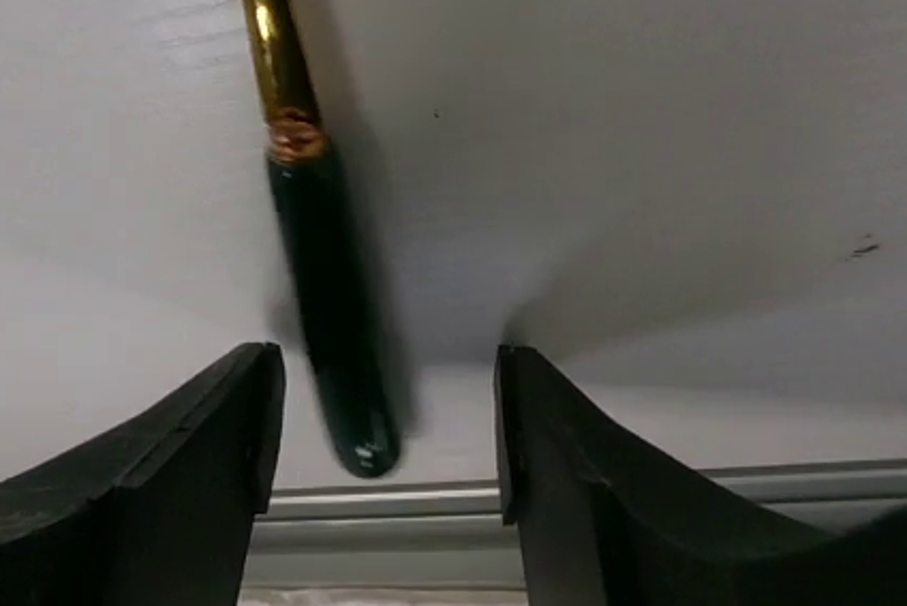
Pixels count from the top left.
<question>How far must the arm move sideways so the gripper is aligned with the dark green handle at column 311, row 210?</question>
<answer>Left by 0.4 in</answer>
